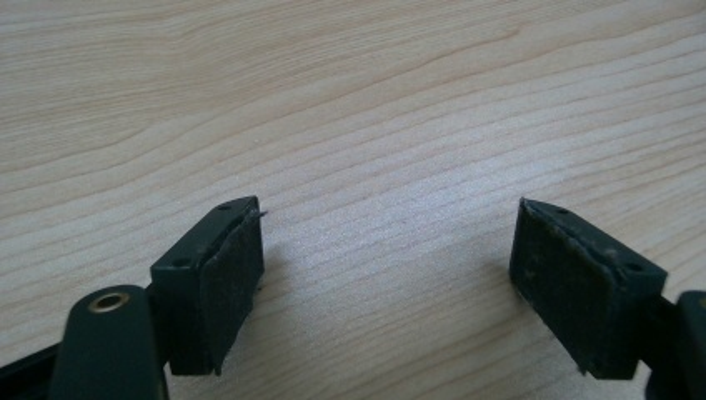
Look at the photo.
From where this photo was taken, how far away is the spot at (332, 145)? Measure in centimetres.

12.9 cm.

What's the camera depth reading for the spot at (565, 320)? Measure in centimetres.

7.1 cm.

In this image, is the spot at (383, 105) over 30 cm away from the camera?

No.

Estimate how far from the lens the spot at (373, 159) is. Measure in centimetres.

12.7 cm.

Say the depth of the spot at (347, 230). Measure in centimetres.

11.5 cm.

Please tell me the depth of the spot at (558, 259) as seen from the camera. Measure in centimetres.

7.2 cm.

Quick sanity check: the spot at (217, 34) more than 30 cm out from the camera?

No.

